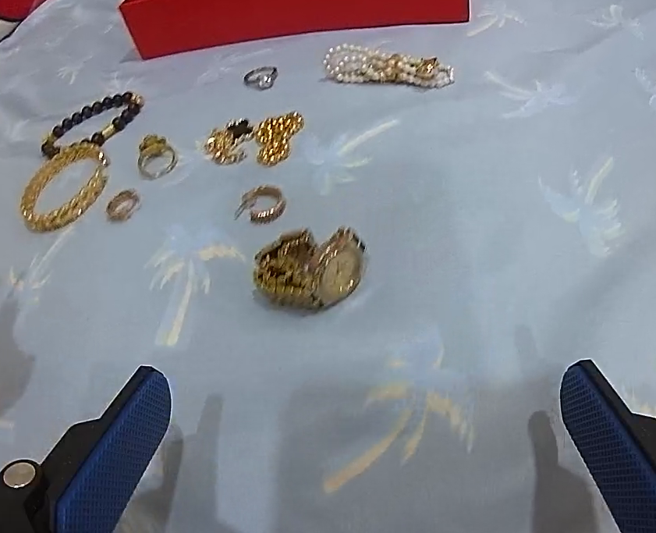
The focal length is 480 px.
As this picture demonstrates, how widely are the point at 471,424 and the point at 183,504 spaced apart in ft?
0.289

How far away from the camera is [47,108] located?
312 millimetres

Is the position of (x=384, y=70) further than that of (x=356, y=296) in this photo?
Yes

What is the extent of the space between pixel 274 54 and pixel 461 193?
0.555 ft

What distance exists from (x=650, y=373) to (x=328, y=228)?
0.414ft

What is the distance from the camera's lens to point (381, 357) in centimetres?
14.7

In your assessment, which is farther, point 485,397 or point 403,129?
point 403,129

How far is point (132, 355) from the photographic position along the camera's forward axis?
16.4 cm

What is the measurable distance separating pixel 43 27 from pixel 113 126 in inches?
14.54

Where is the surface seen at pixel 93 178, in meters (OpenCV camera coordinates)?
(-0.123, -0.044, 0.228)

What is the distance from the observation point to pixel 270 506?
0.125 metres

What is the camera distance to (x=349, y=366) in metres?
0.147

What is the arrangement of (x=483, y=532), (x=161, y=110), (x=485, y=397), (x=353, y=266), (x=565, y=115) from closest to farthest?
(x=483, y=532) < (x=485, y=397) < (x=353, y=266) < (x=565, y=115) < (x=161, y=110)

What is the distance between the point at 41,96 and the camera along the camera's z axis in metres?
0.330

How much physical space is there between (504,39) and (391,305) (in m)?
0.192

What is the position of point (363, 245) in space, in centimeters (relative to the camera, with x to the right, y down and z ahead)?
(1.2, -0.7, 16.2)

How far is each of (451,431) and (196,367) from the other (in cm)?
8.4

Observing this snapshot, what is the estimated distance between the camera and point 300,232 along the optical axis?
170 mm

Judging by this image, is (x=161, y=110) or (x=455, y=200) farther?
(x=161, y=110)

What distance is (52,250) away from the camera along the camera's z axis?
0.209 m

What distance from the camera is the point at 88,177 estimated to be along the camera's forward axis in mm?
239

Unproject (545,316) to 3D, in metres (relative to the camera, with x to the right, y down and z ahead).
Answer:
(0.069, 0.017, 0.143)

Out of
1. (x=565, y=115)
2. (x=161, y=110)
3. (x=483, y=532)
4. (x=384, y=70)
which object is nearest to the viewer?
(x=483, y=532)
